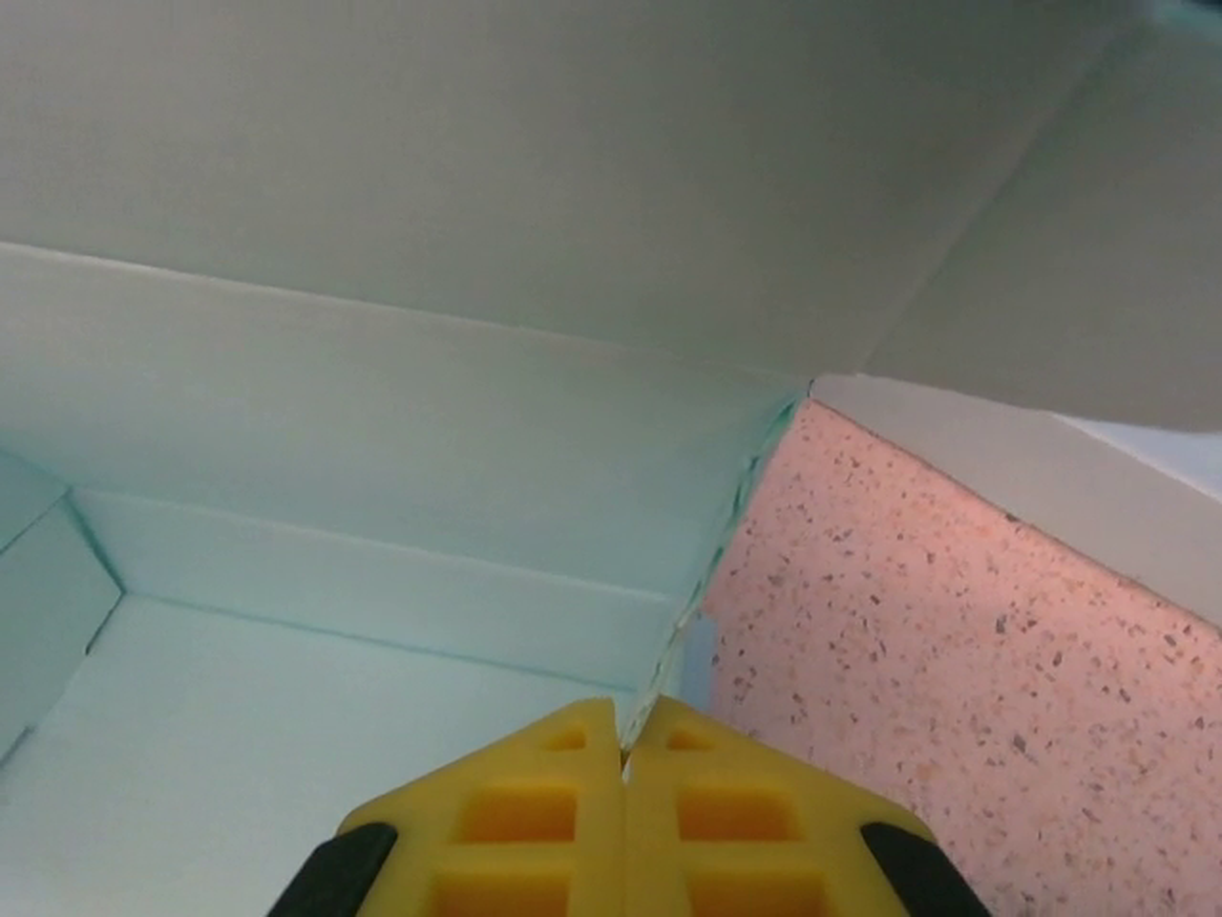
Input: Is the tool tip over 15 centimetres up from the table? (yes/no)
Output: no
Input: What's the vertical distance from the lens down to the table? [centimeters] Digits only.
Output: 18.8
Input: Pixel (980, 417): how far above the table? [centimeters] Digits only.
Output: 2.9
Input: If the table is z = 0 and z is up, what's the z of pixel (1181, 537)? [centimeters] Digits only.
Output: 2.5
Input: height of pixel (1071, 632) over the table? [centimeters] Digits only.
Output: 0.0
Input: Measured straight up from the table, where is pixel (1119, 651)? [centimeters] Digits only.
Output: 0.0
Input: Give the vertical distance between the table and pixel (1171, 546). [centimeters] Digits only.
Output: 2.1
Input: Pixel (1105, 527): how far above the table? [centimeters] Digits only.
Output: 1.5
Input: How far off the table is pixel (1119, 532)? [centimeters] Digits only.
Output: 1.6
